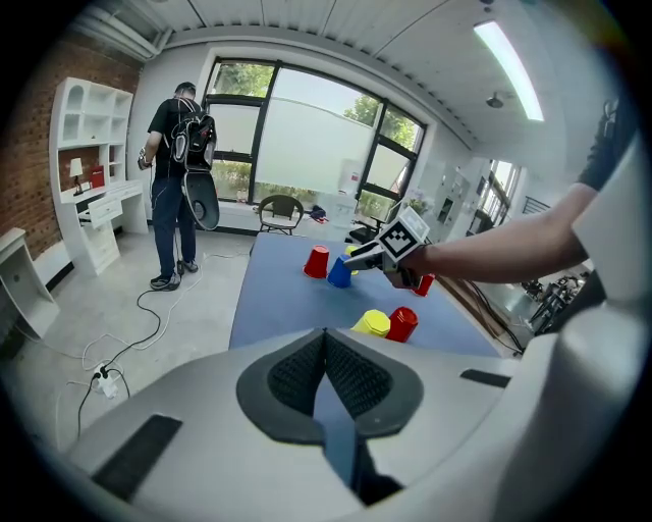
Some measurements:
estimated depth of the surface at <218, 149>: 170.5 cm
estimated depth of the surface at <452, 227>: 244.4 cm
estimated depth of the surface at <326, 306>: 35.0 cm
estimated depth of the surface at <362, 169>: 230.4 cm
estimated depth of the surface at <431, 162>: 207.6 cm
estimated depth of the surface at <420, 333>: 32.7 cm
